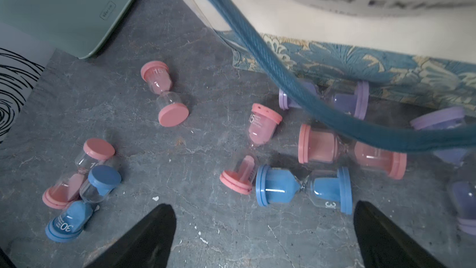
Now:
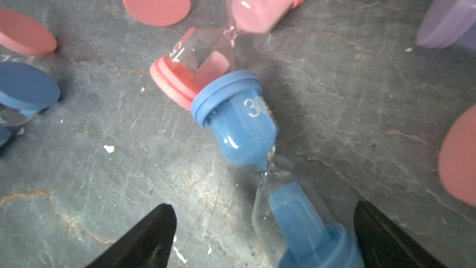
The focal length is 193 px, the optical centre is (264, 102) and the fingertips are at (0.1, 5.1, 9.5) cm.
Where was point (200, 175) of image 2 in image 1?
[207, 194]
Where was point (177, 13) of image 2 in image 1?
[183, 117]
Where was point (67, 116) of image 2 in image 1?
[127, 189]
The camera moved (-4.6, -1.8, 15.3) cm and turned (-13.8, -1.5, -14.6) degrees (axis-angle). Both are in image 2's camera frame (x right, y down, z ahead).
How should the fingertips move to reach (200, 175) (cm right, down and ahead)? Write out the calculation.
In image 1: (207, 194)
Lens distortion: small, but non-square pixels can throw off triangulation
Depth by eye ≈ 13.7 cm
Right of the camera ≈ -4.5 cm
Down from the camera ≈ 4.8 cm
Offset = (right, down, depth) − fingertips = (-4.5, 4.8, 13.7) − (0.1, 5.1, 9.5) = (-4.6, -0.3, 4.2) cm
Between the fingers? no
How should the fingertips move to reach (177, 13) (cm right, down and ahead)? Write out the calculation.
In image 1: (183, 117)
Lens distortion: small, but non-square pixels can throw off triangulation
Depth by eye ≈ 15.2 cm
Right of the camera ≈ -6.8 cm
Down from the camera ≈ -6.5 cm
Offset = (right, down, depth) − fingertips = (-6.8, -6.5, 15.2) − (0.1, 5.1, 9.5) = (-6.9, -11.6, 5.7) cm
Between the fingers? no
